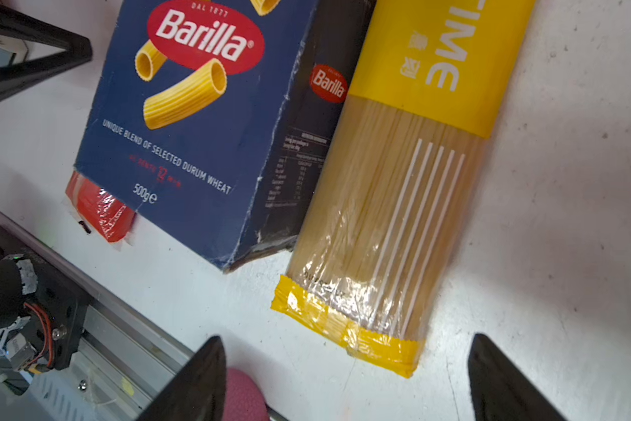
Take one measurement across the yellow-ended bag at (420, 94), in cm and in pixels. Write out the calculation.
Physical span ≈ 7.7 cm
Opposite edges: (357, 73), (496, 120)
Span in the image = sqrt((496 - 357)^2 + (120 - 73)^2) = 147 px
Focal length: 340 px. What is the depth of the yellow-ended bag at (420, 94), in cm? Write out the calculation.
Depth = focal length * physical span / span in the image = 340 * 7.7 / 147 = 17.8 cm
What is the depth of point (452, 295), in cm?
18.5
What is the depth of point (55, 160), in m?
0.361
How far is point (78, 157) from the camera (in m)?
0.211
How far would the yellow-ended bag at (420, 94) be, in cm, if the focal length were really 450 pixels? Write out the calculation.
Depth = focal length * physical span / span in the image = 450 * 7.7 / 147 = 23.6 cm
